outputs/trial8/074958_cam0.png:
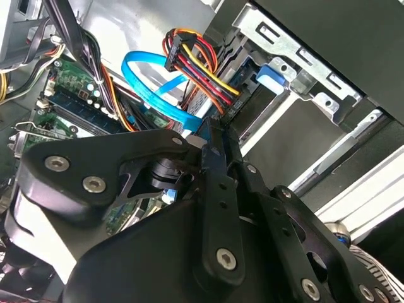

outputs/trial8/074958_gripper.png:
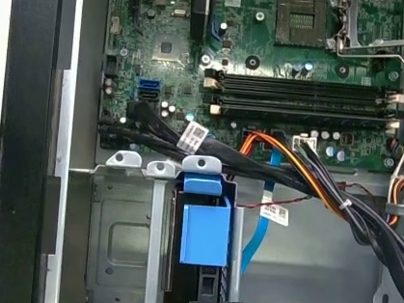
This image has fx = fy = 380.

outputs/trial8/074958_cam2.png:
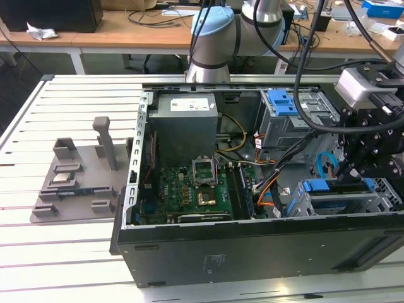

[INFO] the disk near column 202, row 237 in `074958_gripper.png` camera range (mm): 165
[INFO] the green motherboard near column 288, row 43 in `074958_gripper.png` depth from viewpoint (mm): 321
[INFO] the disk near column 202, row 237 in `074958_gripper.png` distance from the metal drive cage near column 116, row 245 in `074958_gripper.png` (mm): 170
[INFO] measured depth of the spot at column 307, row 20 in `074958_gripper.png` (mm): 324
